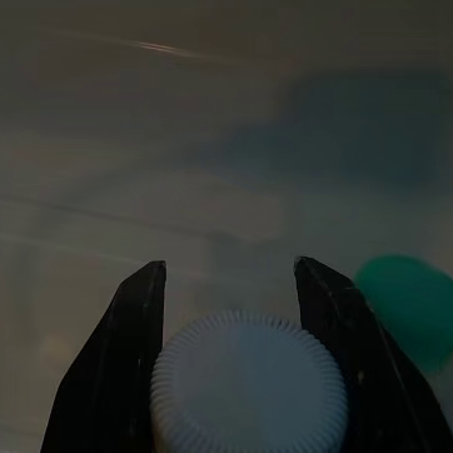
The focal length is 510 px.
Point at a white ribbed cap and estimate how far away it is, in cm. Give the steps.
Pixel: (250, 392)
Edges: (153, 419), (346, 419)
Apparent span = 346 − 153 = 193 px
Real span ≈ 2.7 cm
Depth = focal length × real span / apparent span = 510 × 2.7 / 193 = 7.1 cm
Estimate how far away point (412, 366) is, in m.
0.073
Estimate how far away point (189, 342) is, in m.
0.078
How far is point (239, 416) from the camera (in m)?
0.071
